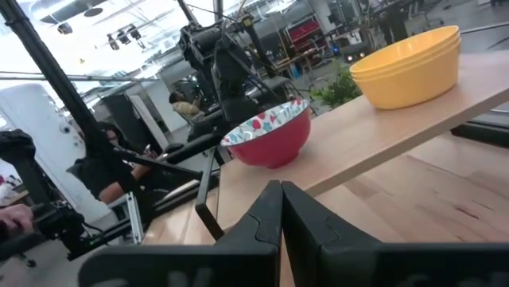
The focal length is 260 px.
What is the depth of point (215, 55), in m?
0.473
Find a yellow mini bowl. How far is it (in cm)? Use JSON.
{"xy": [400, 66], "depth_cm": 27.4}
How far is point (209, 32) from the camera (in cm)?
53.0
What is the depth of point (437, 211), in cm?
33.4
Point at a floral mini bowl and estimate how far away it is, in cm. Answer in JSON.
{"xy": [266, 142], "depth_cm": 27.1}
